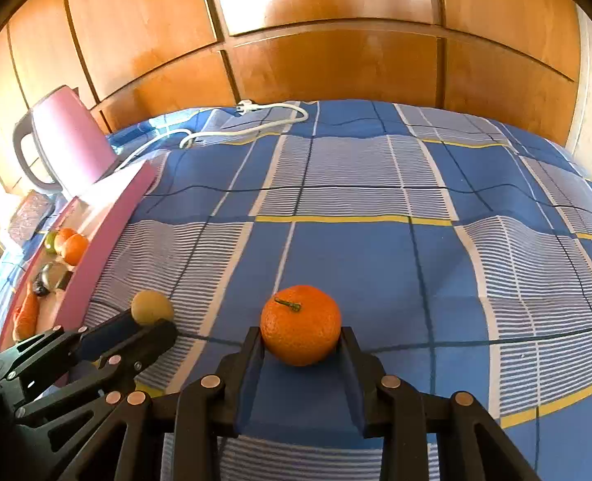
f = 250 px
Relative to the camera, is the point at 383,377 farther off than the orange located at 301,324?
nope
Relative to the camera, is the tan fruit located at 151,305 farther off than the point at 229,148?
nope
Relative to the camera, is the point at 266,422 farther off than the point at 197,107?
nope
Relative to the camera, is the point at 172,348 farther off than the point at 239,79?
nope
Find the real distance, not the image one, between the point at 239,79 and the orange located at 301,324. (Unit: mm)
475
